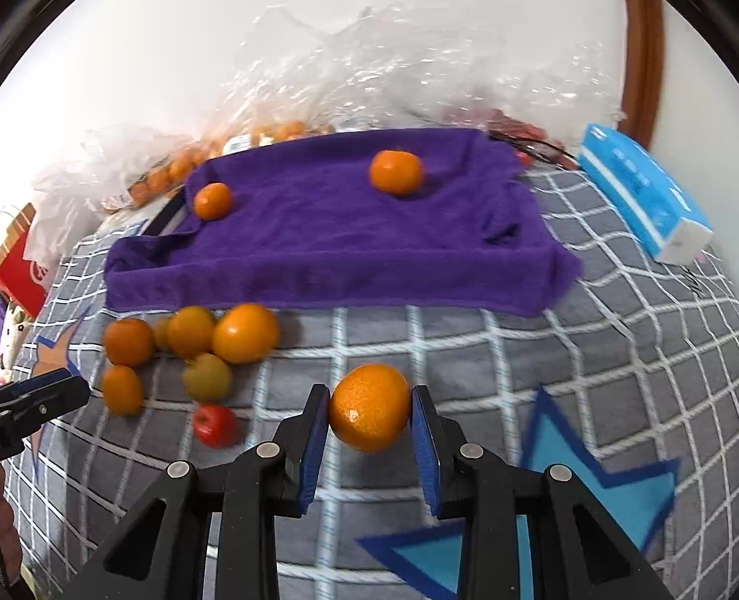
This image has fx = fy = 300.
Depth to the surface at (452, 76), please. -> 24.7 centimeters
How far away does the surface at (117, 314) sit from the point where this was shot? -> 20.1 centimeters
Tell me the distance between the camera and the surface at (436, 383). -> 14.0 centimeters
The surface at (382, 298) and the surface at (407, 566): which is further from the camera? -> the surface at (382, 298)
For my depth test, please say which of the surface at (486, 251) and the surface at (471, 223) is the farther object. -> the surface at (471, 223)
Calculate the distance from the surface at (382, 298) to the surface at (407, 566). -> 13.5 centimeters
